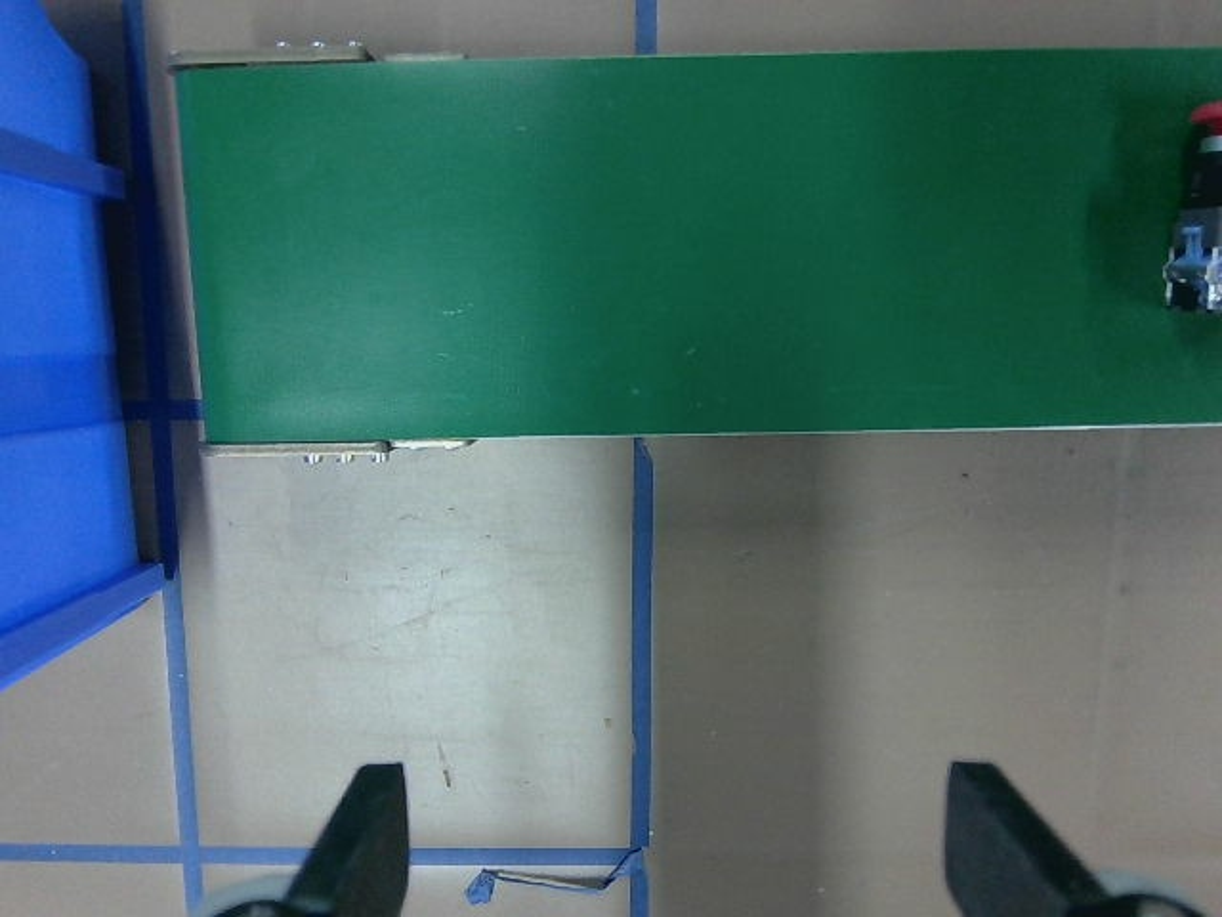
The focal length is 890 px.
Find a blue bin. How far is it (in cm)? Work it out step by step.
Position in the image: (73, 574)
Opposite edges: (82, 62), (82, 639)
Apparent size = 639 - 62 = 577 px
Physical size ~ 25.8 cm
Distance = focal length * physical size / apparent size = 890 * 25.8 / 577 = 39.8 cm
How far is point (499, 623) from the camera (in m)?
0.451
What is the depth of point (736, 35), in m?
0.410
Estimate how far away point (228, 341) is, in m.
0.366
